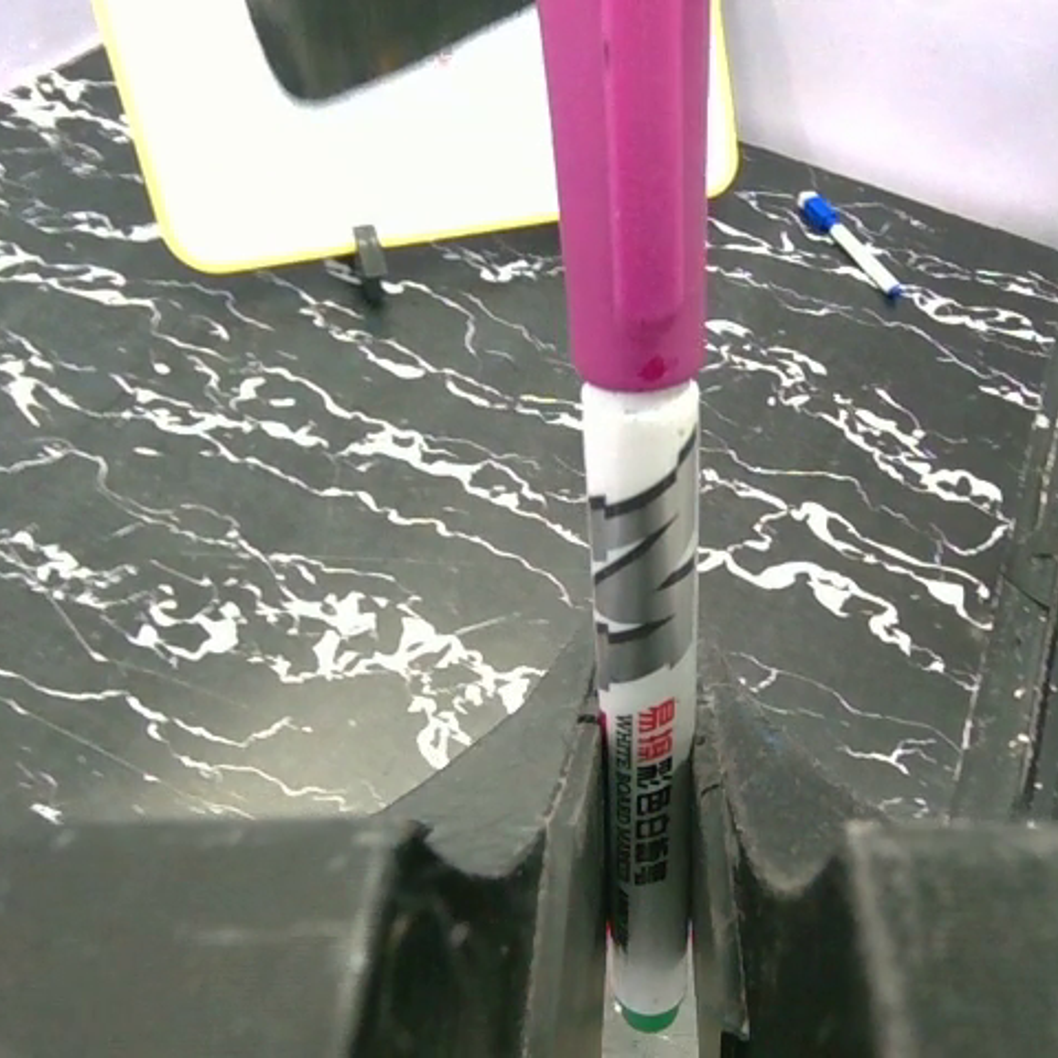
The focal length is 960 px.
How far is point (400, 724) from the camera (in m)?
0.393
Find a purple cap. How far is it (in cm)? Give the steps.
Location: (624, 45)
Edge pixels: (558, 196), (704, 196)
Size in pixels = 704 - 558 = 146 px
True size ≈ 1.0 cm
Depth = focal length · true size / size in pixels = 960 · 1.0 / 146 = 6.6 cm
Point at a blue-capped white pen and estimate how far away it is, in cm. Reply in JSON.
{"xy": [821, 214], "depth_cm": 65.5}
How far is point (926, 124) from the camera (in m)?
0.712
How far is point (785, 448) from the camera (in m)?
0.525
